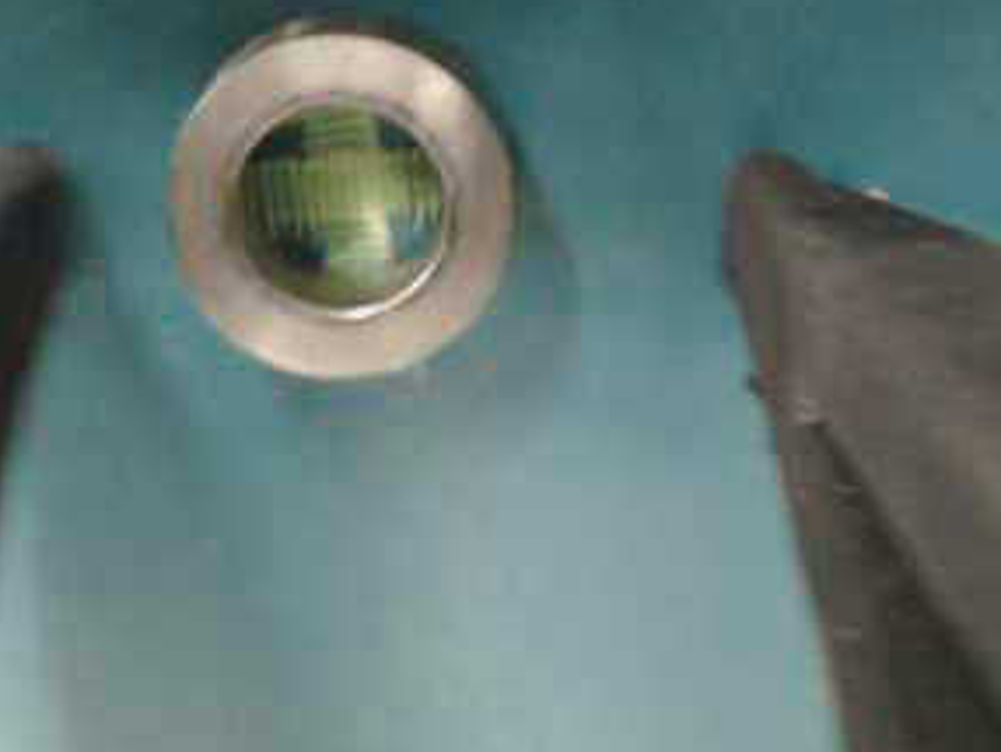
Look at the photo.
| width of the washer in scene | 0.9 inches. |
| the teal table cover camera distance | 7.0 inches. |
